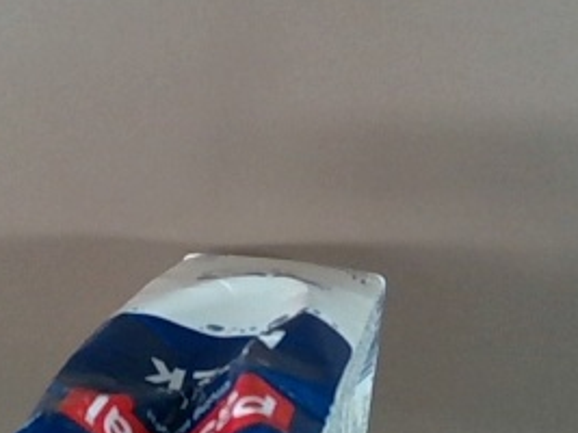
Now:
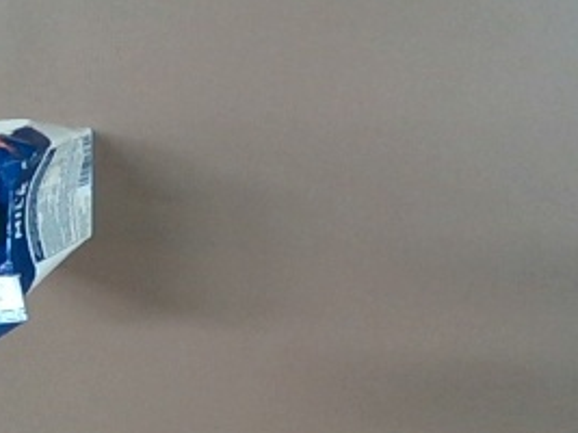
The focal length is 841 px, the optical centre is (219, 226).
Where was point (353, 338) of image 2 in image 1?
out of view
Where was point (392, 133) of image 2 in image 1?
out of view
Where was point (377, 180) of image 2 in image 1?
out of view
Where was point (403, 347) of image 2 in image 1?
out of view
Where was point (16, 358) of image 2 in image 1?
out of view
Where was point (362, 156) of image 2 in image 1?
out of view
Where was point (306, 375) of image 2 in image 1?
out of view
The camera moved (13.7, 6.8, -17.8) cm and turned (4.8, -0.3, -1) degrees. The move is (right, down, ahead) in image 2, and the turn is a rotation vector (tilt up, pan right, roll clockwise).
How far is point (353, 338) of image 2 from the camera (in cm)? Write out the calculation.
Match in image 1: out of view, so can't triangulate
Depth by eye ≈ 55.4 cm
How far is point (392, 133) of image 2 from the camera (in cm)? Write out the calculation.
Match in image 1: out of view, so can't triangulate
Depth by eye ≈ 52.8 cm
